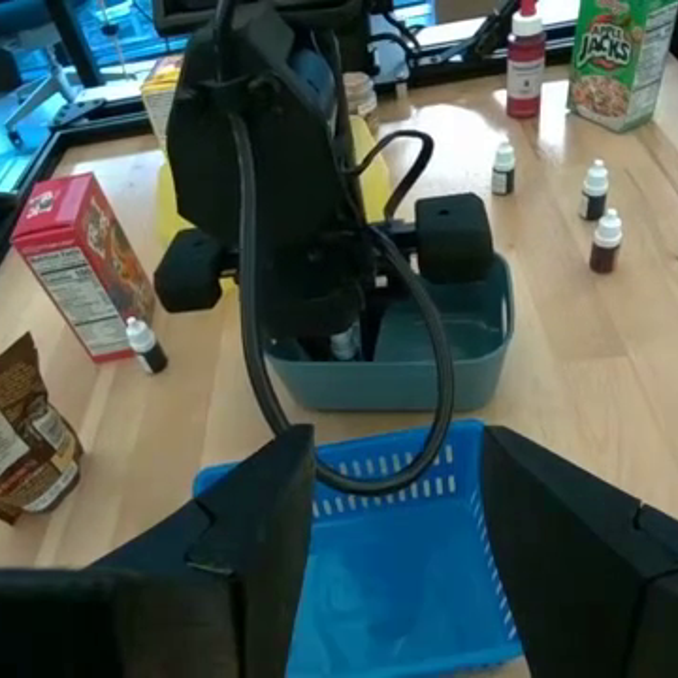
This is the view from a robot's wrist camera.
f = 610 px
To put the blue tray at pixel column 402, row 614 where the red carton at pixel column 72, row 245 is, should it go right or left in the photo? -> Left.
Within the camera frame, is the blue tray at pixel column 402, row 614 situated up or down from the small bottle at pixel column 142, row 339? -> Down.
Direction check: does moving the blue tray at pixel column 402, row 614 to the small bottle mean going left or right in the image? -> Left.
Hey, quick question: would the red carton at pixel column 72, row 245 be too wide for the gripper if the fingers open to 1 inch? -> Yes.
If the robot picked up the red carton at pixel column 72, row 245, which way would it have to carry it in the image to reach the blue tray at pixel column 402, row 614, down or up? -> Down.
